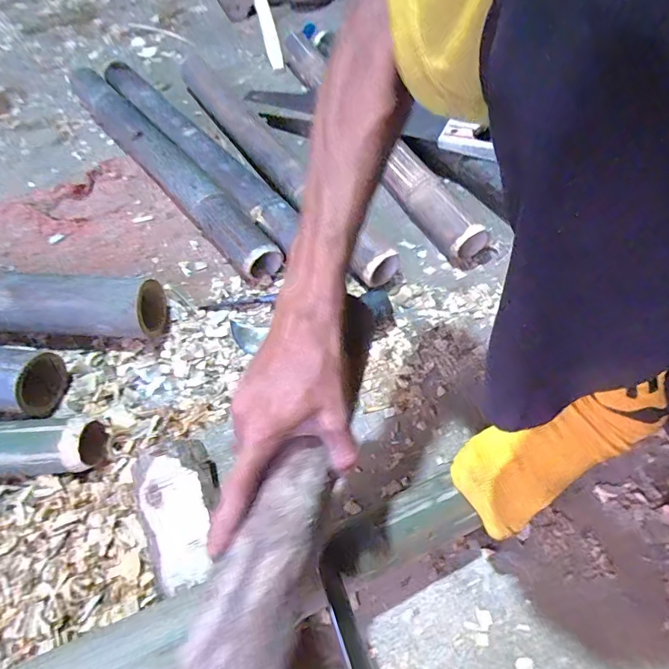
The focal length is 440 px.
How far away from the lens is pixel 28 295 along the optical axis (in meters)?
0.530

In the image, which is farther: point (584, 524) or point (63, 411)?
point (63, 411)

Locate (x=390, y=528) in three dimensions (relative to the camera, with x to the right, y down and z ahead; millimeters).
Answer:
(48, 168, 385)

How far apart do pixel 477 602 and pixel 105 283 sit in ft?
1.733

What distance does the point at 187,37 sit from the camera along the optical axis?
3.312ft

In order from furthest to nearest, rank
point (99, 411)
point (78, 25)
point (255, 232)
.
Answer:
point (78, 25)
point (255, 232)
point (99, 411)

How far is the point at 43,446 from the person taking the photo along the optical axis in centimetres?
44.0

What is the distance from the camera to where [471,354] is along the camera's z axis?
1.825 feet

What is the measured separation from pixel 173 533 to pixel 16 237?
54.7 cm

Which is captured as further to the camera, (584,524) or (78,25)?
(78,25)

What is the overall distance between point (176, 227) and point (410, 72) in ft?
1.658

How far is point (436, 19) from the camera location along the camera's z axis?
0.772 feet

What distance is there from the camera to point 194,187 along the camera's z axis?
0.646m

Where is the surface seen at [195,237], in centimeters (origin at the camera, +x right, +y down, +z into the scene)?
(-20.8, -14.5, 66.5)

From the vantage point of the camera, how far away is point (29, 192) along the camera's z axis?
74.2 cm

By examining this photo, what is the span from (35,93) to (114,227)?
518mm

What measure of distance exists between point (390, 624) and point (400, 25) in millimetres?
475

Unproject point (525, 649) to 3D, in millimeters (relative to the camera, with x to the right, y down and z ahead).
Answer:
(172, 283, 399)

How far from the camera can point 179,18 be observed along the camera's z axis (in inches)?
41.51

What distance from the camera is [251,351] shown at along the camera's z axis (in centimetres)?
56.1

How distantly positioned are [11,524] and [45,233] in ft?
1.458

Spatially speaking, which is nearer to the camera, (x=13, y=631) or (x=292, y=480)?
(x=292, y=480)

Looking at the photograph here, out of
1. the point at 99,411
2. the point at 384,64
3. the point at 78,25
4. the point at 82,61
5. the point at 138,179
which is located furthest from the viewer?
the point at 78,25
